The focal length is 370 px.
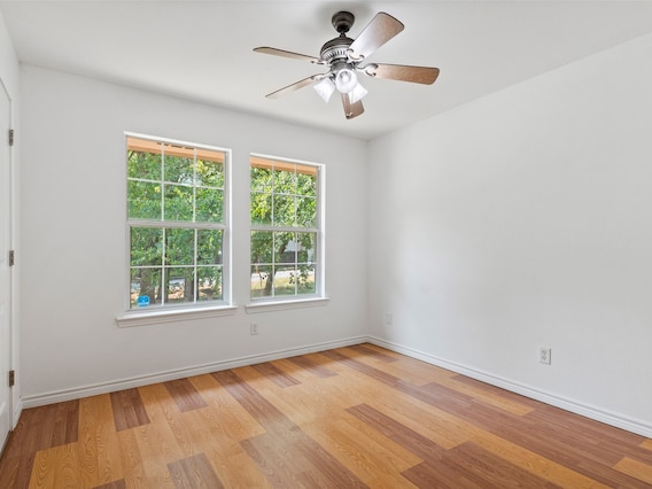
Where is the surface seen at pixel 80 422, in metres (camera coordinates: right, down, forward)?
(-1.64, 1.20, 2.47)

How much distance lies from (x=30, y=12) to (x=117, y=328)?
87.7 inches

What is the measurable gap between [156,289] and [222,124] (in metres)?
1.67

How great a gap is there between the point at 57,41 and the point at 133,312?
2058 mm

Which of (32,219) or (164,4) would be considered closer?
(164,4)

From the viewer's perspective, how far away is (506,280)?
3128mm

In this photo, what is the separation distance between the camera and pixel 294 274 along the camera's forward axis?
4196 millimetres

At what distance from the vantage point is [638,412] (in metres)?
2.39

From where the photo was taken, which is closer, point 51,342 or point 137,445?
point 137,445

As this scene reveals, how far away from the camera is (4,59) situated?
2.17 meters

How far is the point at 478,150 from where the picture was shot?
3.37 metres

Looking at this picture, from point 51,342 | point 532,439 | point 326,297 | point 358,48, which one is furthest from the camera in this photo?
point 326,297

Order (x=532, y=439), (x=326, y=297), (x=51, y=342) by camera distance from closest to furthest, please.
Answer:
(x=532, y=439)
(x=51, y=342)
(x=326, y=297)

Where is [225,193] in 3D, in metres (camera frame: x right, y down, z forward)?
(-1.00, -0.51, 3.68)

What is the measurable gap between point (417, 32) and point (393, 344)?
3.13 meters

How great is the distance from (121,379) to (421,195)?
3.27 m

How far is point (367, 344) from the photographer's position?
14.7 ft

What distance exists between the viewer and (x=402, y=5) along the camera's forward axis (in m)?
2.06

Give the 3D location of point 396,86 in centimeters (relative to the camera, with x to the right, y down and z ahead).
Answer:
(59, -131, 309)

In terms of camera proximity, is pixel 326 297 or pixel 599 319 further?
pixel 326 297

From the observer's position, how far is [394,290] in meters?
4.24

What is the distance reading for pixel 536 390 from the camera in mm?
2899

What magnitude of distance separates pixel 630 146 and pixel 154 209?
3641mm
